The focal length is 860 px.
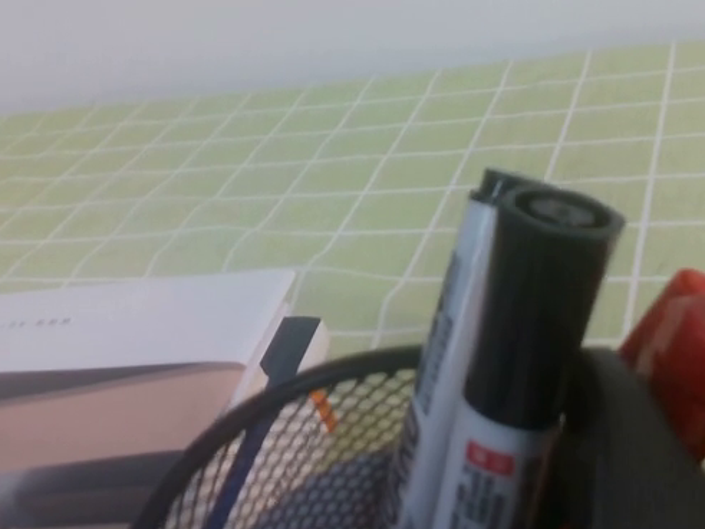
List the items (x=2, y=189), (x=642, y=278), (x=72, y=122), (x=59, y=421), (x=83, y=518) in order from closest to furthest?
1. (x=83, y=518)
2. (x=59, y=421)
3. (x=642, y=278)
4. (x=2, y=189)
5. (x=72, y=122)

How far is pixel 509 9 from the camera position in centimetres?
54.8

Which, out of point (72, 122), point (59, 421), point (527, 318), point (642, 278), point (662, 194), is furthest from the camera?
point (72, 122)

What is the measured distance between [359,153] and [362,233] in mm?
91

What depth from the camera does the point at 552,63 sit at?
535 millimetres

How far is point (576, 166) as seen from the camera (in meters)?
0.428

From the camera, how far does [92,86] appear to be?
69.4cm

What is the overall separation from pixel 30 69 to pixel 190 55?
0.151m

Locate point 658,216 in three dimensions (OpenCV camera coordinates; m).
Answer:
(0.132, -0.021, 0.378)

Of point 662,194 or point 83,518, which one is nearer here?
point 83,518

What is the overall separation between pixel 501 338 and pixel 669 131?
355 mm

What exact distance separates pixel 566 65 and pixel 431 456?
44.3cm

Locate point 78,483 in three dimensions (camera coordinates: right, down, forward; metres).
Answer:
(-0.070, 0.056, 0.221)

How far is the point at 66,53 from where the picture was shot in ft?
2.239

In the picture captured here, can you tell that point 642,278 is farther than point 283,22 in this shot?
No

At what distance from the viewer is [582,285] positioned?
109 millimetres

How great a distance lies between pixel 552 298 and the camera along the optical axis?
0.360ft

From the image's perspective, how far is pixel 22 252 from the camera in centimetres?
49.7

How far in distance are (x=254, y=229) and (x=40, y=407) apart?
8.26 inches

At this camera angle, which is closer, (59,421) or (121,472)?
(121,472)

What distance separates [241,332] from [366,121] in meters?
0.297

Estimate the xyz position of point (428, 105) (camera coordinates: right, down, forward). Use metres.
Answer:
(0.046, -0.097, 0.528)

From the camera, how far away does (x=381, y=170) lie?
1.555 ft
